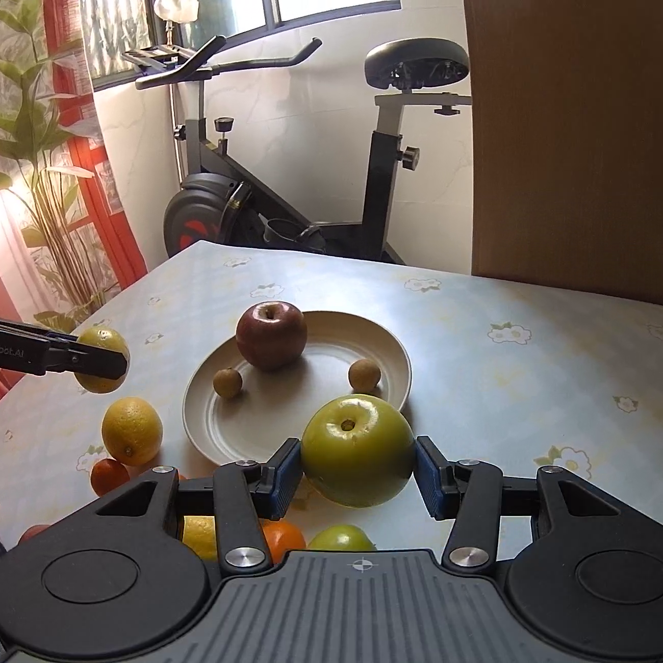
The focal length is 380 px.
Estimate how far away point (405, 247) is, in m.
1.202
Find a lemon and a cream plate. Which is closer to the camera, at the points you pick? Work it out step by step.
Lemon: pixel (132, 431), depth ≈ 25.9 cm
Cream plate: pixel (376, 352), depth ≈ 35.1 cm
Depths: 25.9 < 35.1
Closer to the camera: lemon
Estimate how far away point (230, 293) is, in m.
0.506
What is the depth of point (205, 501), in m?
0.087
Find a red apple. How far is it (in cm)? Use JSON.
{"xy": [272, 334], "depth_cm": 32.7}
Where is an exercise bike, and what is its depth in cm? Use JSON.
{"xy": [266, 201], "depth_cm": 95.6}
